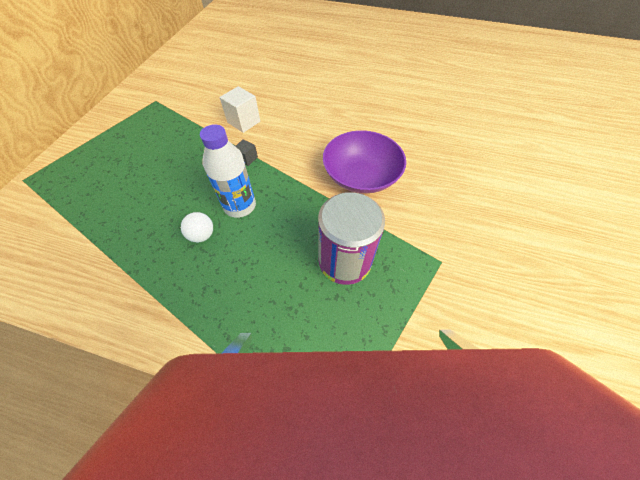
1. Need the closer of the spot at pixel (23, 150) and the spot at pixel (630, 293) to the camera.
the spot at pixel (630, 293)
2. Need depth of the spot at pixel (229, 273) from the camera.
0.408 metres
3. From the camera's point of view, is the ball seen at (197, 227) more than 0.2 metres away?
yes
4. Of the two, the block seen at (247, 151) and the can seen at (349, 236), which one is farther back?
the block
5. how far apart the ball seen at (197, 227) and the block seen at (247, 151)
0.167 metres
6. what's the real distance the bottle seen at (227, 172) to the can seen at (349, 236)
0.183 metres
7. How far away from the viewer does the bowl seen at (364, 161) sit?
0.515 metres
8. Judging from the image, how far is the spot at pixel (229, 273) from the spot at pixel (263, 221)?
0.096 metres
